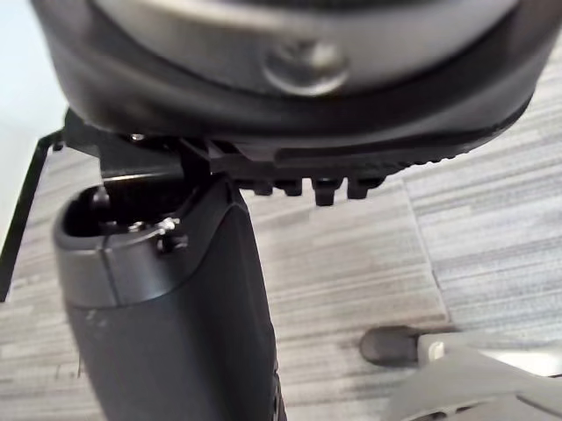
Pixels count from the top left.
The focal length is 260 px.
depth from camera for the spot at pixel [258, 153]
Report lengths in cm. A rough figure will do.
about 6 centimeters

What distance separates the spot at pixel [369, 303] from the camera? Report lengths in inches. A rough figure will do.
about 22 inches

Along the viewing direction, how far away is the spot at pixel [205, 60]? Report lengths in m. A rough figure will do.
about 0.04 meters

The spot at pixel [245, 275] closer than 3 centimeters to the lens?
no

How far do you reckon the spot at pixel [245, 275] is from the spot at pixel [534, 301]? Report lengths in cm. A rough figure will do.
about 64 centimeters

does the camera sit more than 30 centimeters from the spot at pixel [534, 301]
yes

